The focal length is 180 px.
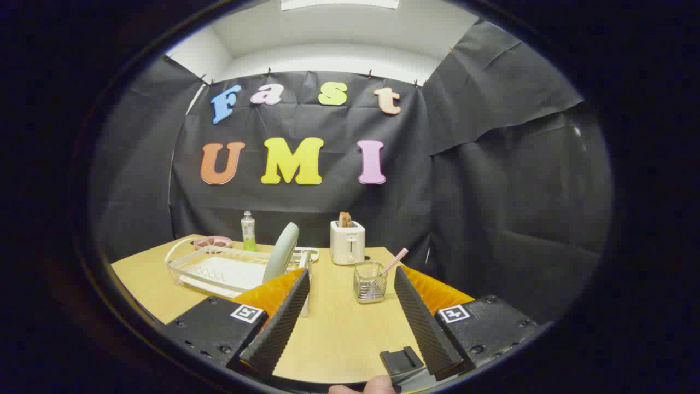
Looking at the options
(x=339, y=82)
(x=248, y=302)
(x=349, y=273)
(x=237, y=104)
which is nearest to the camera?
(x=248, y=302)

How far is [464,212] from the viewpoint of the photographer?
780mm

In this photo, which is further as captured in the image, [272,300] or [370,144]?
[370,144]

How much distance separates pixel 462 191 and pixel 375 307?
77.1 centimetres

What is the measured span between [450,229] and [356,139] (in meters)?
0.831

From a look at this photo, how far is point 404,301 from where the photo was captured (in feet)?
0.357

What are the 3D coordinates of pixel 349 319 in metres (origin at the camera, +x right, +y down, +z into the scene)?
(-0.012, 0.302, 0.306)

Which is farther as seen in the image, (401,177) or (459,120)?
(401,177)

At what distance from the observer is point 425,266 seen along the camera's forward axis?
1.102m

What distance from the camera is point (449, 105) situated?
81.0cm

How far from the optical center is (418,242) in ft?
3.581

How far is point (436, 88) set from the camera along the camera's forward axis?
0.910 metres

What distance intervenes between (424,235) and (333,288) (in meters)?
0.824

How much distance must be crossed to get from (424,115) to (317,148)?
84.5cm

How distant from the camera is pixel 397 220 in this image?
1.073 meters

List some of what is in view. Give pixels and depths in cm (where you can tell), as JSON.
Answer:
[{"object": "small green-and-white bottle", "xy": [249, 231], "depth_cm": 64.8}, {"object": "pale grey-green round plate", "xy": [281, 251]}, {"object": "light wooden desk", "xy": [339, 328], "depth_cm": 26.5}, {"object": "white wire dish rack", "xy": [219, 268]}, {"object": "pink shallow dish", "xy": [211, 242], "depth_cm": 63.5}, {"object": "small clear mesh-walled basket", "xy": [370, 282]}]

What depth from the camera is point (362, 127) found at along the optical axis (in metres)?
1.035

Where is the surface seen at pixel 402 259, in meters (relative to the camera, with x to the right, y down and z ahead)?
(0.313, 0.442, 1.073)
